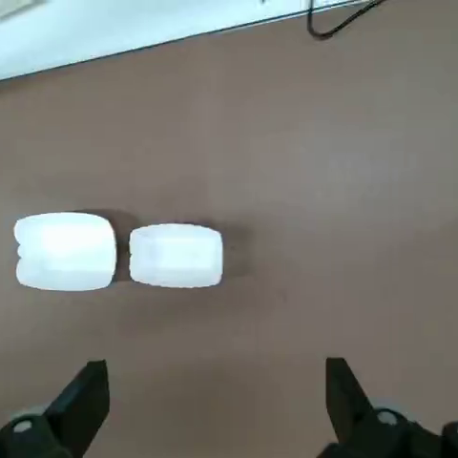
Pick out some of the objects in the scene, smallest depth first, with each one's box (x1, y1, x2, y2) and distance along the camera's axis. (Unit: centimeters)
- round white object: [130, 223, 223, 288], 51.0 cm
- round white object: [14, 213, 116, 291], 53.1 cm

